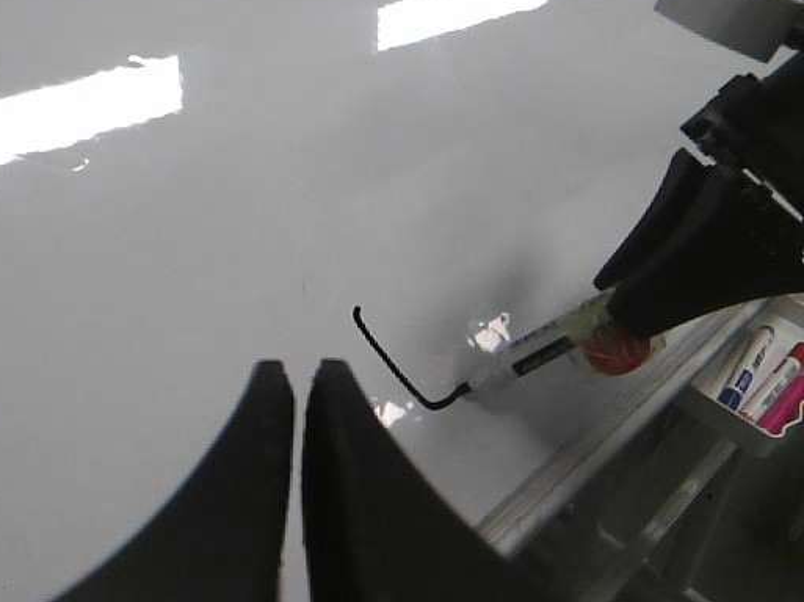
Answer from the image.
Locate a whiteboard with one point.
(85,323)
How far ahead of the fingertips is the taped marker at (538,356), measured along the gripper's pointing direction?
19.5 centimeters.
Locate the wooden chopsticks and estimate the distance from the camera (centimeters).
Not in view.
